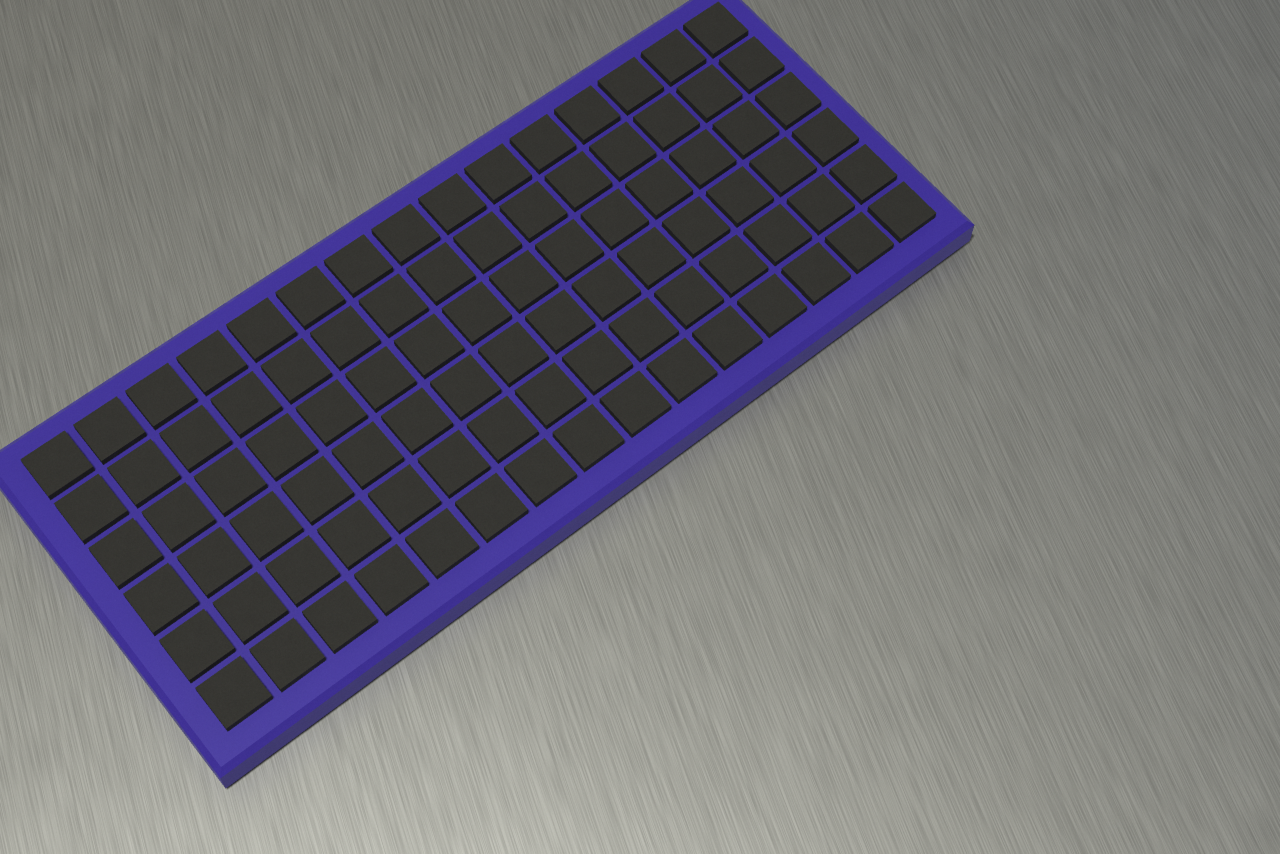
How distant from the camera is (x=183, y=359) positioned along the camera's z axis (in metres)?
0.66

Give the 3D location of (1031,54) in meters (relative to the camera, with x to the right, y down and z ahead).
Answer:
(0.139, -0.132, 0.742)

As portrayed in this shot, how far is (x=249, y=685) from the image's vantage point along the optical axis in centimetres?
61.2

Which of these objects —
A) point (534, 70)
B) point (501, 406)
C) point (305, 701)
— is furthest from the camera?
point (534, 70)

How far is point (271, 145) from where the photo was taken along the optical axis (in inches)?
28.23

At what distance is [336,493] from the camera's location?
641 mm

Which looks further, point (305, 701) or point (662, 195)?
point (662, 195)

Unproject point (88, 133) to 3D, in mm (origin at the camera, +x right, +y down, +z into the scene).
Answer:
(-189, -101, 718)

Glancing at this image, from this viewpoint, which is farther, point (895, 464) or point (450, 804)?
point (895, 464)

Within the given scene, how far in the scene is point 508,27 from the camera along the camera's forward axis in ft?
2.43

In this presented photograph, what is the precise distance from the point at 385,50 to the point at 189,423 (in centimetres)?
16.5

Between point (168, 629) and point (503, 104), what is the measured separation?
0.727 feet

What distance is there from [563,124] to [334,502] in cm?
15.8

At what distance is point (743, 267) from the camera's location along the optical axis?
0.68 m

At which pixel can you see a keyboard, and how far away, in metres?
(469, 373), 0.660 metres

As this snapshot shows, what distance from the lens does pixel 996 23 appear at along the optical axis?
0.75 m

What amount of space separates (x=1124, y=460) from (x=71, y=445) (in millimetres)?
331

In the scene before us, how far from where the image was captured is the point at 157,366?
0.66 m
